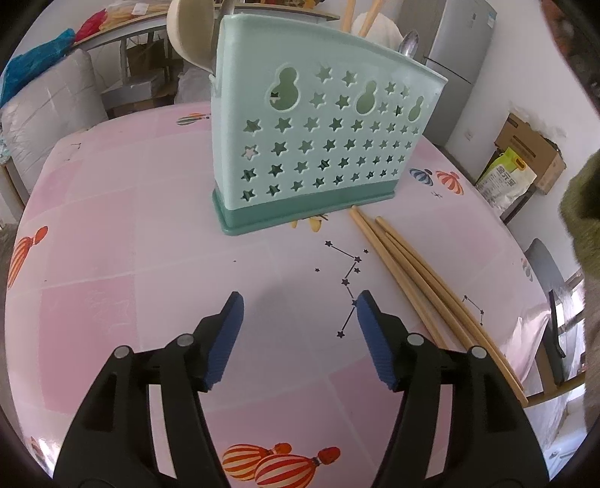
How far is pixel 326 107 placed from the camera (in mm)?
122

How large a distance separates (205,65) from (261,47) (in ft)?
0.155

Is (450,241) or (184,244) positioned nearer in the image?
(184,244)

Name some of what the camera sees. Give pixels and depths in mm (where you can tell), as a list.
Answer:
- mint holder (311, 149): 144 mm
- metal spoon (408, 41)
- pale ladle (191, 33)
- green sleeve (585, 214)
- pink table (112, 244): 136 mm

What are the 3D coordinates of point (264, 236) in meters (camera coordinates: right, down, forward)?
(-0.028, -0.002, 0.173)

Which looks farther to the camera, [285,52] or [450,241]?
[450,241]

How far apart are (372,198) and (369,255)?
0.071 m

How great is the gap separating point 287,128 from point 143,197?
14.7 cm

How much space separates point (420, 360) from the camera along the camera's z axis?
0.204 feet

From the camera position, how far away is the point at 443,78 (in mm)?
131

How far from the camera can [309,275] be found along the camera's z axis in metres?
0.159

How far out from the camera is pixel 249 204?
0.156 meters

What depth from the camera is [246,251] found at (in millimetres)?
161

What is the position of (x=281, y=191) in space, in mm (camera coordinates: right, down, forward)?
(-14, -34, 161)

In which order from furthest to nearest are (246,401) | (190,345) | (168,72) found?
1. (168,72)
2. (246,401)
3. (190,345)

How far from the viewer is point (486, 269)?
0.662ft

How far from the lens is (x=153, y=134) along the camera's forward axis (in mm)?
242
